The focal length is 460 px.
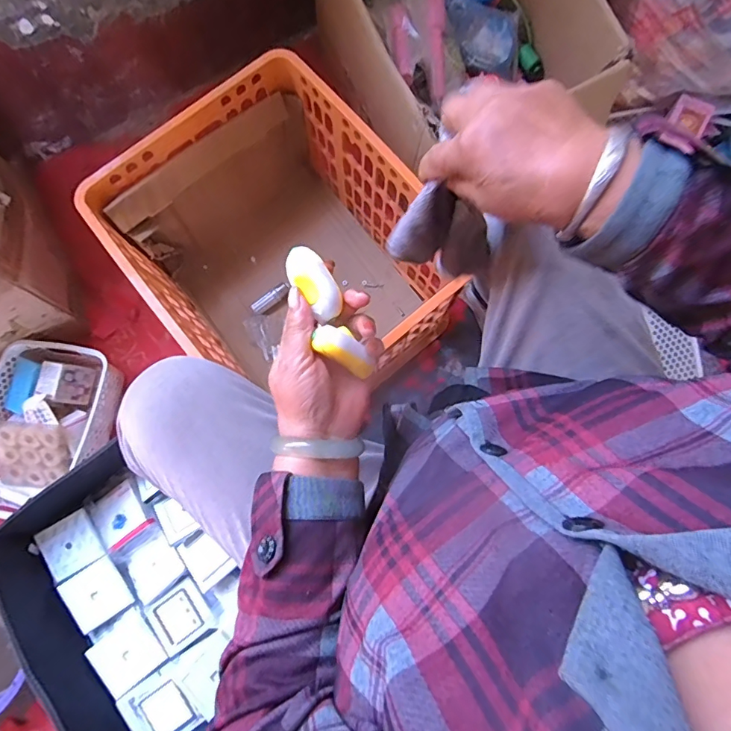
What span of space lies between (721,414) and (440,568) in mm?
176

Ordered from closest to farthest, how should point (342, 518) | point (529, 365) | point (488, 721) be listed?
1. point (488, 721)
2. point (342, 518)
3. point (529, 365)

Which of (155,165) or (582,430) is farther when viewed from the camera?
(155,165)

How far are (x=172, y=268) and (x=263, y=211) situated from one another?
8.45 inches

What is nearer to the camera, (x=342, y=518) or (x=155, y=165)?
(x=342, y=518)

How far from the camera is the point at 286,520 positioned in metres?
0.325

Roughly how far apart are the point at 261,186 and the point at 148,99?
358mm

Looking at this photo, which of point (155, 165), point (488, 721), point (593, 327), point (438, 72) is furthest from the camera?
point (438, 72)

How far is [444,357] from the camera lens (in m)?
0.897

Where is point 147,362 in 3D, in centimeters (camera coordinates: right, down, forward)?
(-43.3, -0.5, 91.8)

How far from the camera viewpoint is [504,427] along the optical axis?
0.320 metres

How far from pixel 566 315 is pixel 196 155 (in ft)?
2.046

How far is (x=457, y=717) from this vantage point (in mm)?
191

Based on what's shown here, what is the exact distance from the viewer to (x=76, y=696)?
65.8cm

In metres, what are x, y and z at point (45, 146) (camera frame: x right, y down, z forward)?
(-0.671, -0.459, 0.968)

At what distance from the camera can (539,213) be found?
11.24 inches

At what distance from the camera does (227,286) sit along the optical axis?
921 millimetres

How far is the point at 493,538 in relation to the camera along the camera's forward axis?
24.1 centimetres

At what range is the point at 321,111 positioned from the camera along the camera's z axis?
74.2cm

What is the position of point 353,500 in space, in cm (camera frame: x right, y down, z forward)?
(-0.9, 10.4, 35.4)

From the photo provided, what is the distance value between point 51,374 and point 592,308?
0.845 m

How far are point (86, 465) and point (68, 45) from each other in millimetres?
749

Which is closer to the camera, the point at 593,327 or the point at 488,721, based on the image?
the point at 488,721
